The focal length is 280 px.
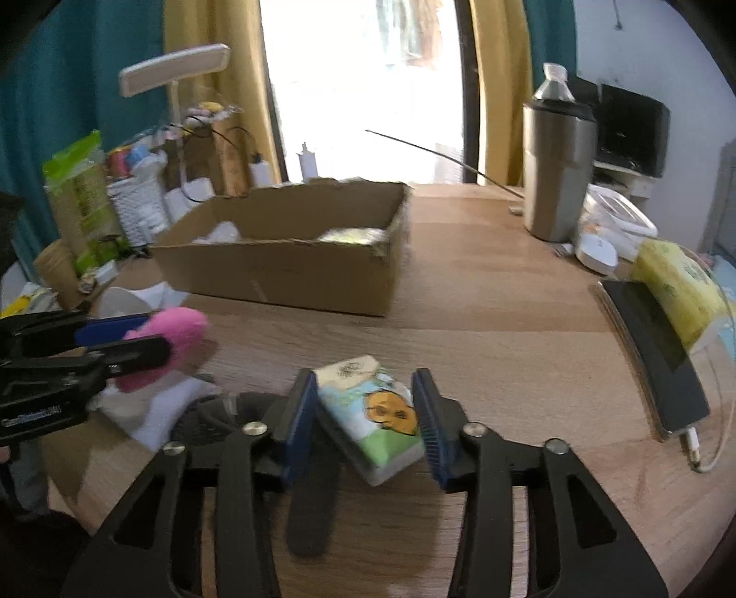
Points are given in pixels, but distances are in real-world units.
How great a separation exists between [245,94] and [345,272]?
0.554m

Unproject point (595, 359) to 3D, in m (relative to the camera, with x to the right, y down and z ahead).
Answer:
(0.172, 0.043, 0.155)

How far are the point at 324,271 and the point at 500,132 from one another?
0.896m

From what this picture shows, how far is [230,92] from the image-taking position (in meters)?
0.448

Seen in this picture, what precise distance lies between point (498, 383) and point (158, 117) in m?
0.827

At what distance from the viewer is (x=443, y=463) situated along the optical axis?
68 mm

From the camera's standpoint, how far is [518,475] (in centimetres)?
6.2

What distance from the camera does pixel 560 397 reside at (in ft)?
0.466

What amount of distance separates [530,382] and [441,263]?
14.6cm

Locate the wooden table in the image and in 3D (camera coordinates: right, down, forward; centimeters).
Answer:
[506, 350], at (10.0, 3.5, 17.9)

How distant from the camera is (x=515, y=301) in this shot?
214mm

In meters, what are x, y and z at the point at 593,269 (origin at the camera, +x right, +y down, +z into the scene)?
(0.241, -0.033, 0.224)

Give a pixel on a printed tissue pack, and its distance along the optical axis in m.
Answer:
[373,414], 0.123 m

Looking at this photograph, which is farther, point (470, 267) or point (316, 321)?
point (470, 267)

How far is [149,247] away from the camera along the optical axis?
233 millimetres

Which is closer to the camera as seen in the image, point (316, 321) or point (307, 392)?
point (307, 392)

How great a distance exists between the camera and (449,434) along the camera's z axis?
7.6 centimetres

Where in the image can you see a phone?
[653, 359]

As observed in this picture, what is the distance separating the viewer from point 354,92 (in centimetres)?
146.9

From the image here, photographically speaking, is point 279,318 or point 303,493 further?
point 279,318
